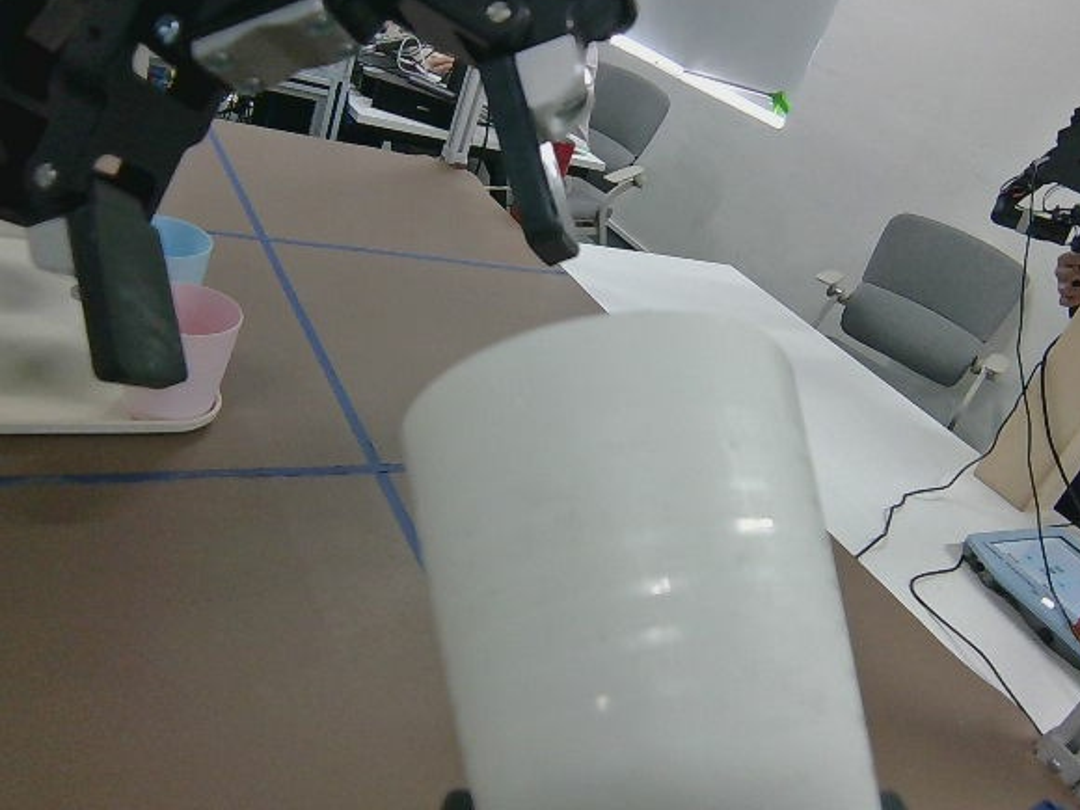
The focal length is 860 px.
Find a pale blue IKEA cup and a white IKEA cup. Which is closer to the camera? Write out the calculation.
Pale blue IKEA cup: pixel (189, 243), depth ≈ 69.2 cm
White IKEA cup: pixel (626, 550), depth ≈ 12.0 cm
Compare the depths: 12.0 < 69.2
Closer: white IKEA cup
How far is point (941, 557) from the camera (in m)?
1.06
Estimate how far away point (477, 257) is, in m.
1.10
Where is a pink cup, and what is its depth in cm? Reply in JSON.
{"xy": [209, 315], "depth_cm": 61.8}
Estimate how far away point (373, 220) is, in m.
1.09
